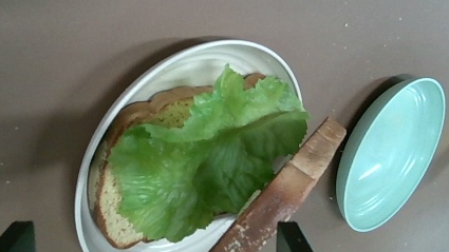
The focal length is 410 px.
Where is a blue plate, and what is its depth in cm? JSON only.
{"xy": [392, 143], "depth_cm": 51.5}
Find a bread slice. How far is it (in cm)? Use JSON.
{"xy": [288, 189], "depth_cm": 23.2}
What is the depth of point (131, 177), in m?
0.25
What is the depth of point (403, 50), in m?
0.46
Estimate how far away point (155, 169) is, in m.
0.26
